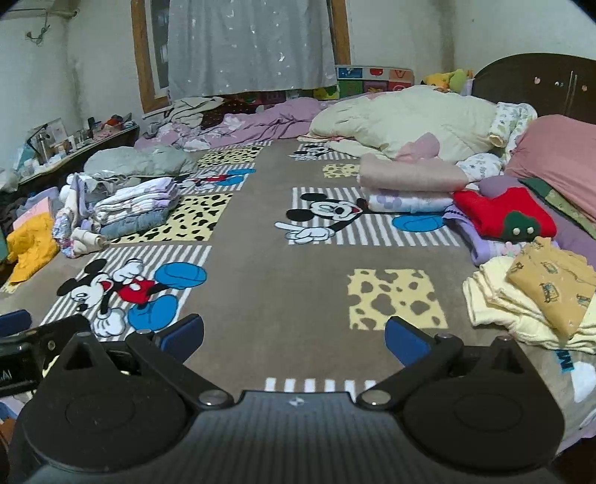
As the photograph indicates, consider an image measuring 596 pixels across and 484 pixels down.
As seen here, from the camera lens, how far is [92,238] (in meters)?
0.56

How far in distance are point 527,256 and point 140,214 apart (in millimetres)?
857

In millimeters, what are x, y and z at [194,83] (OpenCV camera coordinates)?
(-679, -1134, 1539)

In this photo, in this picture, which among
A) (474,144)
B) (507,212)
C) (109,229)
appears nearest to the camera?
(507,212)

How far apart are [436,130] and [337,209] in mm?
524

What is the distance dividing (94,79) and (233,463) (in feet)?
8.79

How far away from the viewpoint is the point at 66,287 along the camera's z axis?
18.55 inches

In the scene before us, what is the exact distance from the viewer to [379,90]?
1.56 m

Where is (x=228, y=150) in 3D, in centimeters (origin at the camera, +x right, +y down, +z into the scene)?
(-33.0, -50.2, 128.5)

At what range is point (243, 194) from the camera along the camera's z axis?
774 millimetres

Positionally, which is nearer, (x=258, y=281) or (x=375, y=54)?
(x=258, y=281)

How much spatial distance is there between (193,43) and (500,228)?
6.478ft

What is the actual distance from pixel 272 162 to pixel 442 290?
31.67 inches

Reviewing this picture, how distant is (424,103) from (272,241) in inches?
32.64

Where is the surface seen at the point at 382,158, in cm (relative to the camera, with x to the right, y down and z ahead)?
(31.0, -33.2, 91.1)

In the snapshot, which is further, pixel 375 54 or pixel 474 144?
pixel 375 54

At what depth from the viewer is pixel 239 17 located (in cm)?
129.1

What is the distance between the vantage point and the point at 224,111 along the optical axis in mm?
1534

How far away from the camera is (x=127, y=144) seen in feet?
5.77

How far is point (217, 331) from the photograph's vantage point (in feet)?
1.23

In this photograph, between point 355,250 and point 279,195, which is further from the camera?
point 279,195

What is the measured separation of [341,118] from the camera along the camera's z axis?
1096 millimetres

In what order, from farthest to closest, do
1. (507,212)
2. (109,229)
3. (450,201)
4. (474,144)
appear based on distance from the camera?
(474,144) → (109,229) → (450,201) → (507,212)
